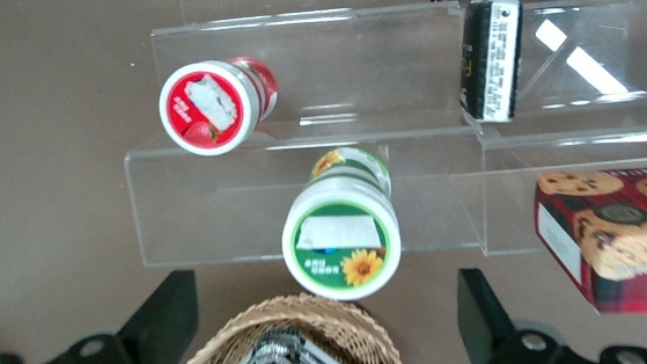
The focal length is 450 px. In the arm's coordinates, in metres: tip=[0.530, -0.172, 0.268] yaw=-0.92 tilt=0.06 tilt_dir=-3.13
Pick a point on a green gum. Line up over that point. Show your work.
Green gum: at (342, 241)
Going straight down, the gripper lands at: (339, 219)
Gap right in the image ≈ 0.001 m
Gap up in the image ≈ -0.011 m
Image right, in the arm's axes = (cos(yaw), sin(yaw)) = (cos(-0.92), sin(-0.92)) = (0.606, -0.796)
Image up, in the arm's axes = (-sin(yaw), cos(yaw)) = (0.796, 0.606)
Move = gap right × image right + gap up × image up = 0.001 × (0.606, -0.796) + (-0.011) × (0.796, 0.606) = (-0.008, -0.007) m
Target = tip + move = (0.530, -0.172) + (-0.008, -0.007) = (0.522, -0.179) m
Length of the move = √((-0.008)² + (-0.007)²) = 0.011 m
Lined up already (within 0.02 m)? 0.011 < 0.02, so yes
